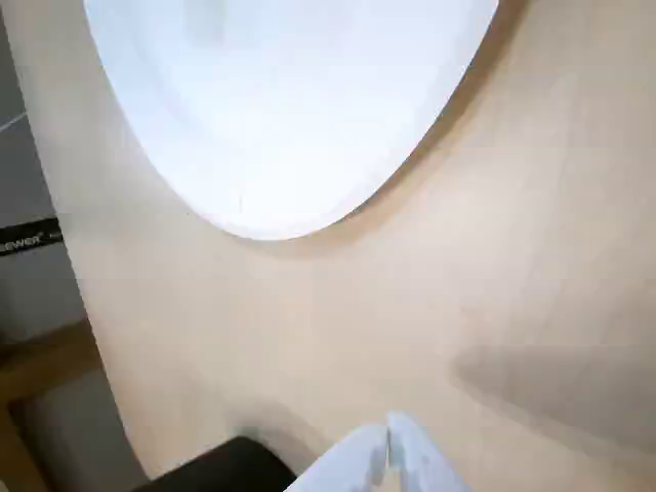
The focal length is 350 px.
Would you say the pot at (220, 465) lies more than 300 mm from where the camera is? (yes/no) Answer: no
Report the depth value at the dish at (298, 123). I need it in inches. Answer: 4.1
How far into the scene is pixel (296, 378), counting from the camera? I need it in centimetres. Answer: 15.0
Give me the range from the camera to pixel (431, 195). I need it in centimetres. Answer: 9.3
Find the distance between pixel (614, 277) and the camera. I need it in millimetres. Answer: 73
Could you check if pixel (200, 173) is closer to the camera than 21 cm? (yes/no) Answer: yes
